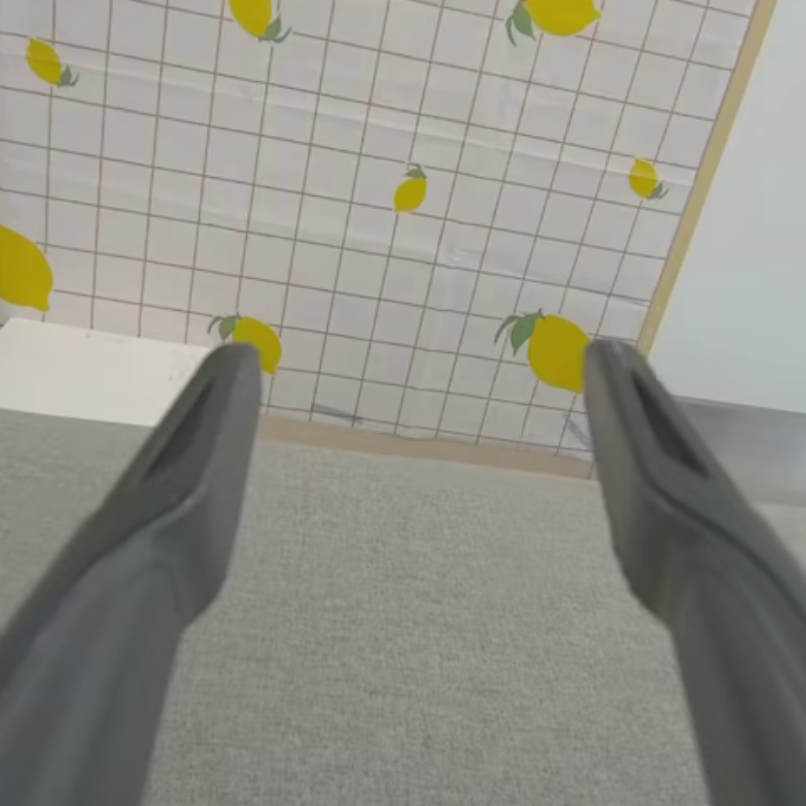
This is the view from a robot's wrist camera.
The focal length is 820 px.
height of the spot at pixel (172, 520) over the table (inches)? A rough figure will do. 6 inches
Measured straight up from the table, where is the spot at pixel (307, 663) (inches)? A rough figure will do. 0 inches
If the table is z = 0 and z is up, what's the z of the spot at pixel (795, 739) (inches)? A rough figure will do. 6 inches
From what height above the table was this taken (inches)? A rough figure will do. 8 inches
